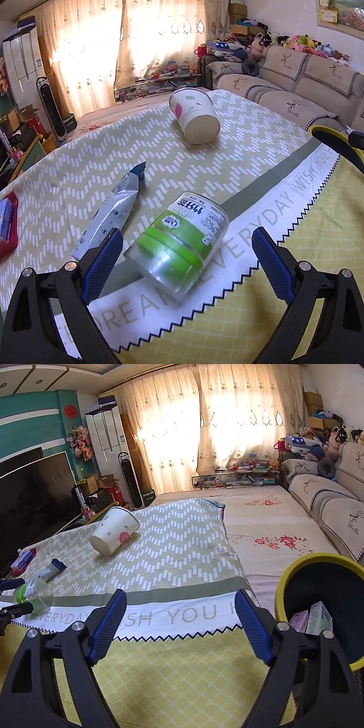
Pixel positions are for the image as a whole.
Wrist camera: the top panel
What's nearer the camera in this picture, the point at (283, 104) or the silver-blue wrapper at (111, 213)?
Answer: the silver-blue wrapper at (111, 213)
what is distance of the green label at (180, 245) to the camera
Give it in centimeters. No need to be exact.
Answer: roughly 10 centimeters
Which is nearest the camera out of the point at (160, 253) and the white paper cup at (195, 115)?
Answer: the point at (160, 253)
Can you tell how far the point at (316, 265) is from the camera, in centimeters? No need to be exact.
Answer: roughly 12 centimeters
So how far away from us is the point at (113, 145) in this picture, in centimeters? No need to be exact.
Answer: roughly 26 centimeters
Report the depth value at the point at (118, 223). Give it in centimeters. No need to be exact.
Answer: roughly 15 centimeters
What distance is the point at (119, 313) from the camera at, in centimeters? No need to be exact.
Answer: roughly 11 centimeters
